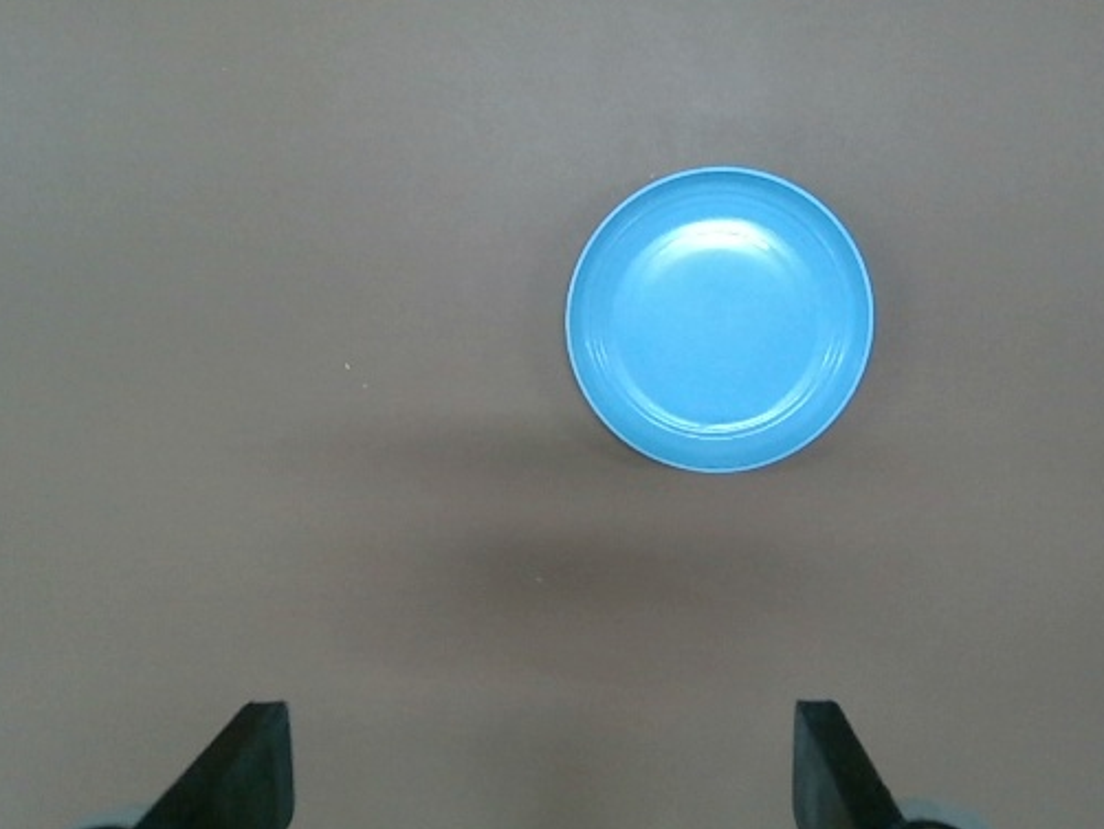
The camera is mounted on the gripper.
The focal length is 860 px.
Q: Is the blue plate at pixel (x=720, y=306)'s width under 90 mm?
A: No.
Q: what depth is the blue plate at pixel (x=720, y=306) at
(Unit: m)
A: Around 0.565 m.
